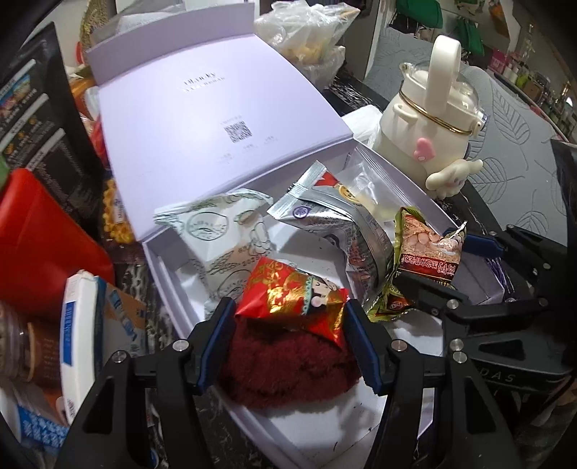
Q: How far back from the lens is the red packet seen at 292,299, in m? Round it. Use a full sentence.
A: In camera coordinates, the red packet seen at 292,299 has a depth of 0.11 metres.
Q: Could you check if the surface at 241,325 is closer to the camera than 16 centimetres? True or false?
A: True
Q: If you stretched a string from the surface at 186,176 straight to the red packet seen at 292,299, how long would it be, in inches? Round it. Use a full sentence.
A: Taking depth into account, the surface at 186,176 and the red packet seen at 292,299 are 5 inches apart.
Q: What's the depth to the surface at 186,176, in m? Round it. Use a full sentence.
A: From the viewpoint of this photo, the surface at 186,176 is 0.15 metres away.
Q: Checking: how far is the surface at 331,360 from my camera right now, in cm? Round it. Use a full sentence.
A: The range from the camera to the surface at 331,360 is 11 centimetres.
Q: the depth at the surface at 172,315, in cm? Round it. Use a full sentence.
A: The z-distance from the camera to the surface at 172,315 is 12 centimetres.
